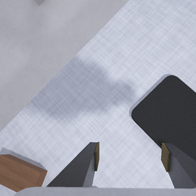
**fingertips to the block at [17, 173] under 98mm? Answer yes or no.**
no

